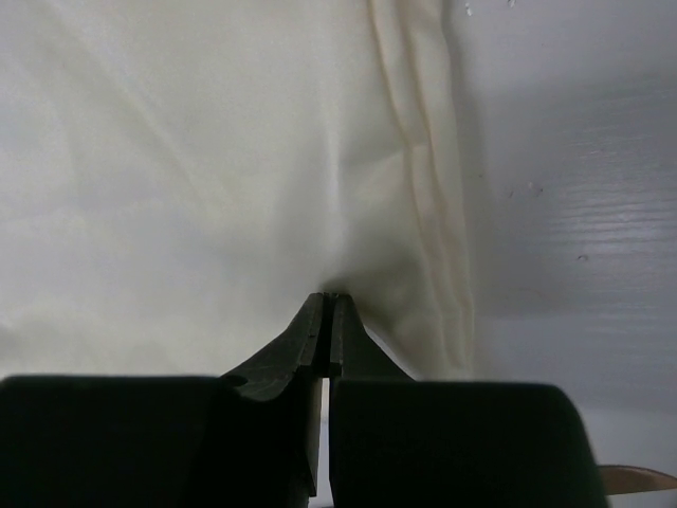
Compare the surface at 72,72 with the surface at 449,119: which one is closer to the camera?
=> The surface at 449,119.
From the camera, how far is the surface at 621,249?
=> That's 0.11 metres.
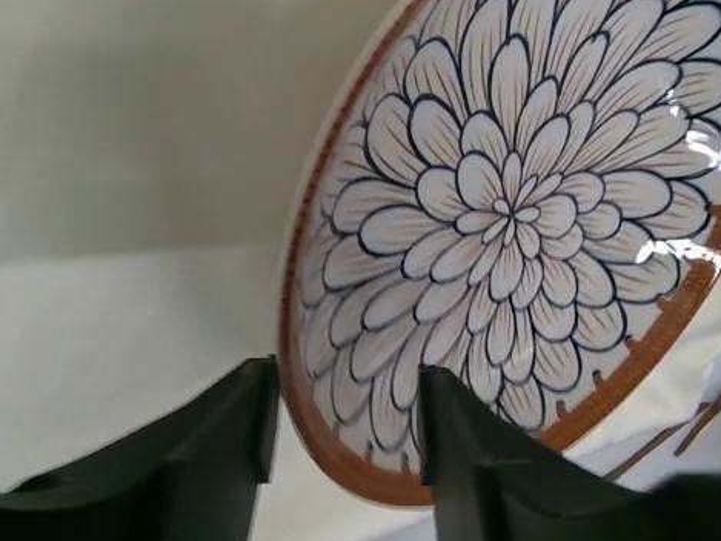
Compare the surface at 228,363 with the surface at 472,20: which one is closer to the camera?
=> The surface at 472,20.
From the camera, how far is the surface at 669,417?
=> That's 0.37 metres.
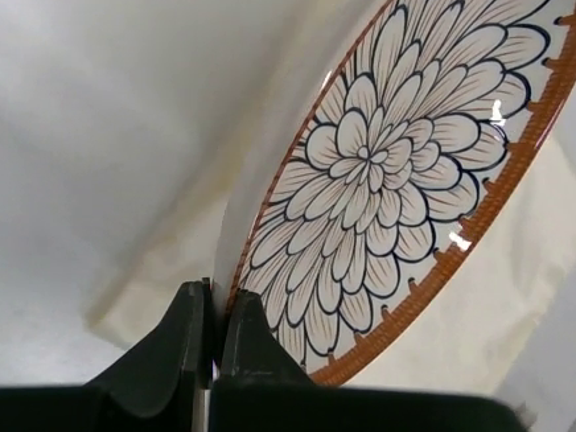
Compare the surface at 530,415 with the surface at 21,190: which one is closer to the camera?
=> The surface at 21,190.
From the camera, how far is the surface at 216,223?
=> That's 0.33 metres.
